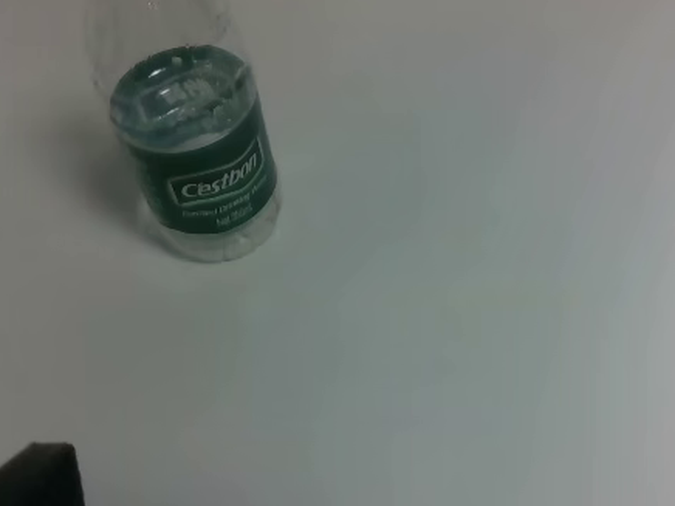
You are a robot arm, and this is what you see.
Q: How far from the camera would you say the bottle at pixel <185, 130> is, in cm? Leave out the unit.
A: 33.9
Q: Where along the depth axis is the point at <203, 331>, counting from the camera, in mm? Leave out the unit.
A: 404
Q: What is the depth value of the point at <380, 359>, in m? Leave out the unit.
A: 0.386
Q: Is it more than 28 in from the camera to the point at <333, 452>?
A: No.
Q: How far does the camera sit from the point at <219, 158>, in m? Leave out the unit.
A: 0.353
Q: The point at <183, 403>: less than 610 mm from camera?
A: Yes.
